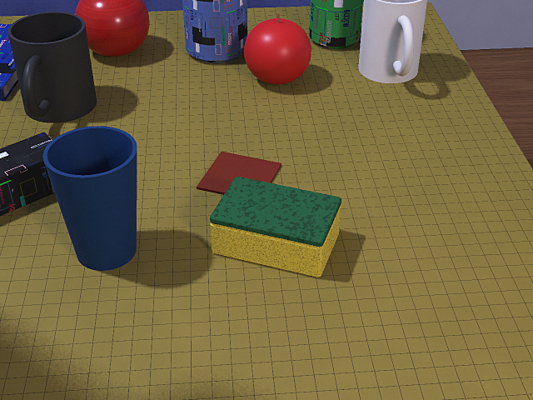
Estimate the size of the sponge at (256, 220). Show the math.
Physical size ≈ 9.9 cm
Edge pixels: (213, 211), (335, 238)
Apparent size = √((335 - 213)² + (238 - 211)²) = 125 px
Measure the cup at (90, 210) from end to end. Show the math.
Physical size ≈ 11.0 cm
Edge pixels: (90, 127), (90, 268)
Apparent size = 268 - 127 = 141 px
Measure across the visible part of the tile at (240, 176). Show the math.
Physical size ≈ 6.0 cm
Edge pixels: (208, 170), (270, 182)
Apparent size = √((270 - 208)² + (182 - 170)²) = 63 px
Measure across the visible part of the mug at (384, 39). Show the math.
Physical size ≈ 6.4 cm
Edge pixels: (360, 38), (420, 42)
Apparent size = √((420 - 360)² + (42 - 38)²) = 60 px
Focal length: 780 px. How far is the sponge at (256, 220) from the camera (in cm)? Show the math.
Distance from the camera = focal length × physical size / apparent size = 780 × 9.9 / 125 = 61.8 cm
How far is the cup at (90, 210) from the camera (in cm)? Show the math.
Distance from the camera = focal length × physical size / apparent size = 780 × 11.0 / 141 = 60.9 cm
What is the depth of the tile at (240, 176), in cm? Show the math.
Distance from the camera = focal length × physical size / apparent size = 780 × 6.0 / 63 = 74.3 cm
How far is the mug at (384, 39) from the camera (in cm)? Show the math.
Distance from the camera = focal length × physical size / apparent size = 780 × 6.4 / 60 = 83.2 cm
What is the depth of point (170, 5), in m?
1.343
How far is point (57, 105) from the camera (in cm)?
77.5
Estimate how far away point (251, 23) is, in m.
0.973
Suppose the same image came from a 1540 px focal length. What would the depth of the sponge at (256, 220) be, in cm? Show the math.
Distance from the camera = focal length × physical size / apparent size = 1540 × 9.9 / 125 = 122.0 cm
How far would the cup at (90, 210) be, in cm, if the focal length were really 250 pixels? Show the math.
Distance from the camera = focal length × physical size / apparent size = 250 × 11.0 / 141 = 19.5 cm
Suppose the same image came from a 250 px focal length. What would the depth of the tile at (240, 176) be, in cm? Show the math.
Distance from the camera = focal length × physical size / apparent size = 250 × 6.0 / 63 = 23.8 cm
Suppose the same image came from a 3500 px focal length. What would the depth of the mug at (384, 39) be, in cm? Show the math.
Distance from the camera = focal length × physical size / apparent size = 3500 × 6.4 / 60 = 373.3 cm
